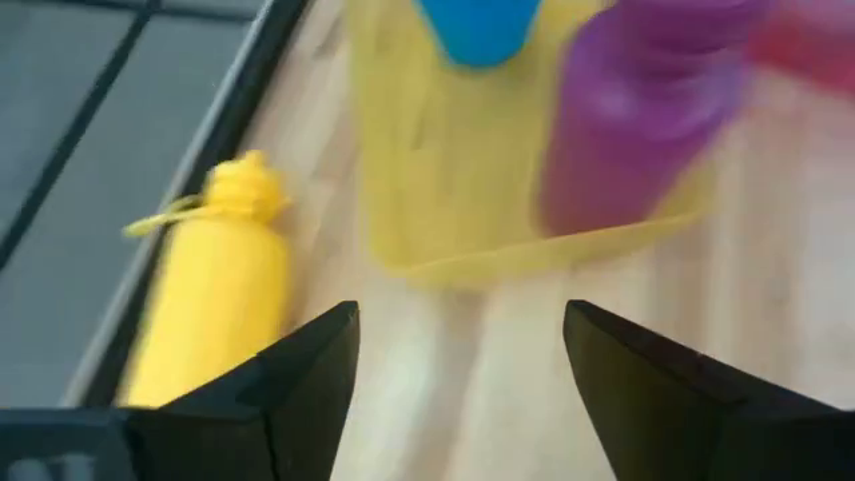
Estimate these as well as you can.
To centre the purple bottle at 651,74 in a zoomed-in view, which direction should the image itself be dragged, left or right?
Left.
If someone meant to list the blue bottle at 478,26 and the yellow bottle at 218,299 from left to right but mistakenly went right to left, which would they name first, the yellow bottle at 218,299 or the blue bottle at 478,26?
The blue bottle.
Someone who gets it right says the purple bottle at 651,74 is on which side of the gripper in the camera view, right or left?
Right.
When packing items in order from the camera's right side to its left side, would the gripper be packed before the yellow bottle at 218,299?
Yes.
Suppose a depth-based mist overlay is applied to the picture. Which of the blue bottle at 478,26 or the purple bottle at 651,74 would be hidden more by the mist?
The blue bottle.
